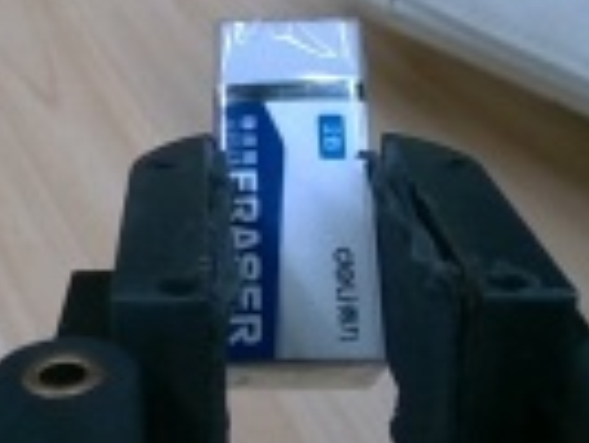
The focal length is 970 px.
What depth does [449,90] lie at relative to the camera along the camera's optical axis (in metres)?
0.272

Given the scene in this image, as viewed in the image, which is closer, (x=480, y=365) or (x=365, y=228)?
(x=480, y=365)

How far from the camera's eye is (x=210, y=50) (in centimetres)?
28.0

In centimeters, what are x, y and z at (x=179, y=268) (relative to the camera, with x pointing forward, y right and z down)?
(7.6, -0.9, 0.4)

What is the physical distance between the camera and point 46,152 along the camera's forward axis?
0.257 m

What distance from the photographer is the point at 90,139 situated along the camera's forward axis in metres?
0.260

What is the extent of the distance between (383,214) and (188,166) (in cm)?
2.0

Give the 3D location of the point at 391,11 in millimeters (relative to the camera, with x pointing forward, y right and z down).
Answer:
(206, 21, -45)

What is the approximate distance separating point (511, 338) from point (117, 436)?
3.1 centimetres

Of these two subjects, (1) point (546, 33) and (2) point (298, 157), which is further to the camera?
(1) point (546, 33)

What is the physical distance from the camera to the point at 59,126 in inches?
10.34

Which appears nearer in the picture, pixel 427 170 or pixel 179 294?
pixel 179 294

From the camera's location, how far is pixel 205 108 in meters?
0.267

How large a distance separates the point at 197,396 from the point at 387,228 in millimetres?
29

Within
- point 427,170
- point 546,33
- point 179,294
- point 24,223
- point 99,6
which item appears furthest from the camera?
point 99,6

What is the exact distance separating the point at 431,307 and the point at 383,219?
0.016 meters

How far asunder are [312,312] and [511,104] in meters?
0.187

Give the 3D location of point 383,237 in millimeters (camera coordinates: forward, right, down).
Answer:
(96, 8, 1)

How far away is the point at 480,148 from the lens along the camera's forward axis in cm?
26.0

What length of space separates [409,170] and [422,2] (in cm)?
11.4

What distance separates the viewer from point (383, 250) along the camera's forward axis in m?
0.096

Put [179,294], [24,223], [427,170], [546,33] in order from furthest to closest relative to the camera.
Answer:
[24,223], [546,33], [427,170], [179,294]

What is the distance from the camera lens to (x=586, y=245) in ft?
0.797
